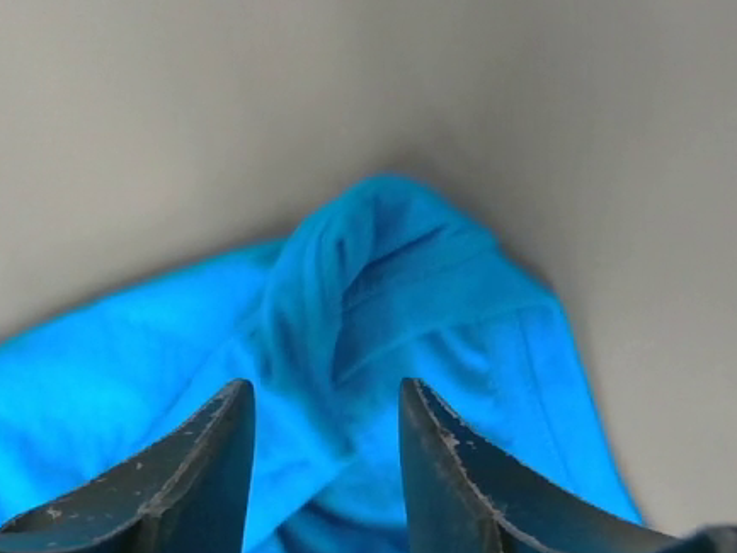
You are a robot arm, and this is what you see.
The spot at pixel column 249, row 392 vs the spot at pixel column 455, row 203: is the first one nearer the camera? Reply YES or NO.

YES.

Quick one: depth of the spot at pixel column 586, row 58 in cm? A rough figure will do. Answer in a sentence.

Its depth is about 16 cm.

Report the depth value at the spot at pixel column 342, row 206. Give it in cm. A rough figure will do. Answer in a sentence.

The spot at pixel column 342, row 206 sits about 16 cm away.

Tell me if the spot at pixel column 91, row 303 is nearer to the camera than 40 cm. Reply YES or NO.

YES.

